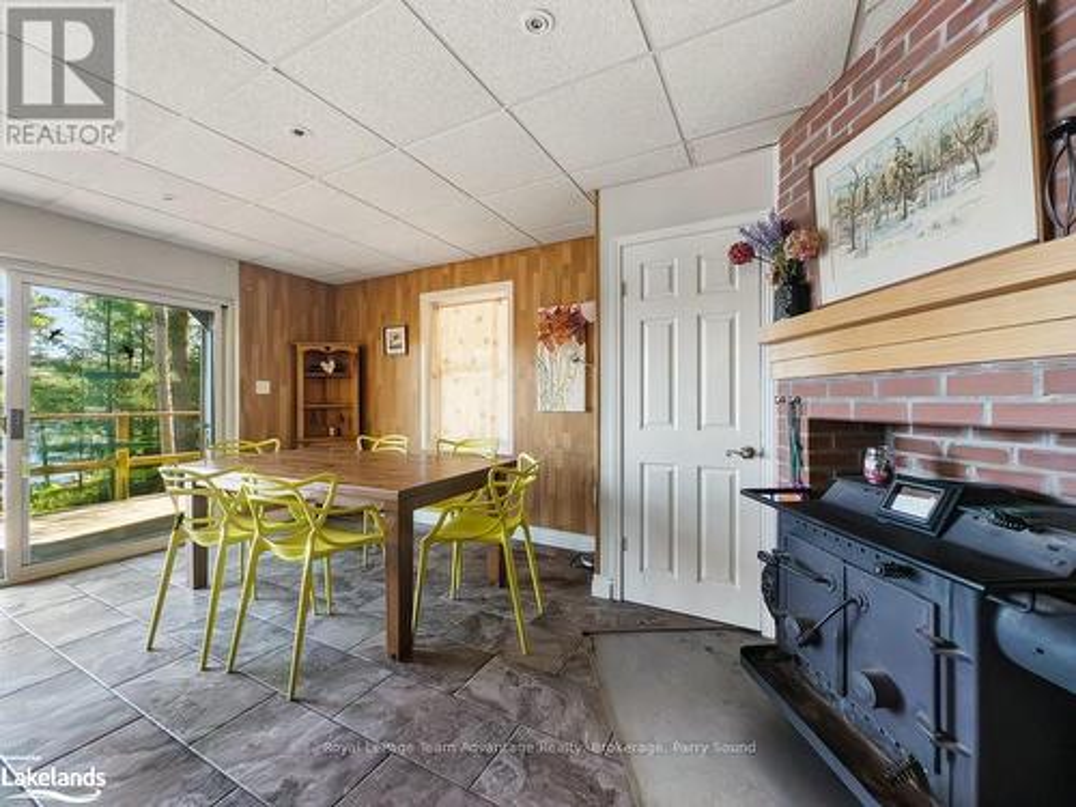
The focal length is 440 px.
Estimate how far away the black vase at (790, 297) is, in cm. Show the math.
Edges: (793, 280), (793, 317)
Real size ≈ 16.1 cm
Apparent size = 317 − 280 = 37 px
Distance = focal length × real size ÷ apparent size = 440 × 16.1 ÷ 37 = 191.5 cm
